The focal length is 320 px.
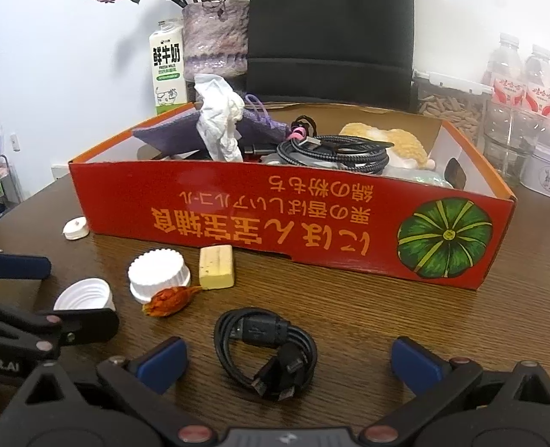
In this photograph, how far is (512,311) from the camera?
167 mm

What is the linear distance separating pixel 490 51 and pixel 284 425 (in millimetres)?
600

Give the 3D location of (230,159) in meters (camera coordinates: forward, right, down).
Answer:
(0.247, -0.035, -0.051)

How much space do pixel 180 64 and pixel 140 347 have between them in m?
0.56

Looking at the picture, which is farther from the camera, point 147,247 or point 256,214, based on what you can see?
point 147,247

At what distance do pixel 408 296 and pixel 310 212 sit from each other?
0.270 feet

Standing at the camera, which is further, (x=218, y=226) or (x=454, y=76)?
(x=454, y=76)

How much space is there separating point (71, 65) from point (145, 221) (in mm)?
947

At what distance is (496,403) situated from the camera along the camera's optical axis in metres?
0.05

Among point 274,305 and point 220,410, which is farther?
point 274,305

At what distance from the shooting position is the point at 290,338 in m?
0.15

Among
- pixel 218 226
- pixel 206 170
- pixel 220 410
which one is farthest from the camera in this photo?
pixel 218 226

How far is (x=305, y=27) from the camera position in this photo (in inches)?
16.48

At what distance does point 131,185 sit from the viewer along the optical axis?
8.63 inches

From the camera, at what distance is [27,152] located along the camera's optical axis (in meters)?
1.13

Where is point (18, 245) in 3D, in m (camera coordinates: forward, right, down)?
(0.265, -0.284, 0.012)

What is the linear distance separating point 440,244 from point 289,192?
9.8 centimetres

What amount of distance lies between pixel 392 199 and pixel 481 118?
0.34 metres

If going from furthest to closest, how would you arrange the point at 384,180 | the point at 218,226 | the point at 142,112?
the point at 142,112
the point at 218,226
the point at 384,180

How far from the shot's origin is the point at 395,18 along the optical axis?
352mm

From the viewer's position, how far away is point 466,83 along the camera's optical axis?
13.85 inches

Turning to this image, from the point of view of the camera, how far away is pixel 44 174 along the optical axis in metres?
1.14

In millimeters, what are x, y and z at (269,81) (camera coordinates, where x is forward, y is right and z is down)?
(482, -11, -232)
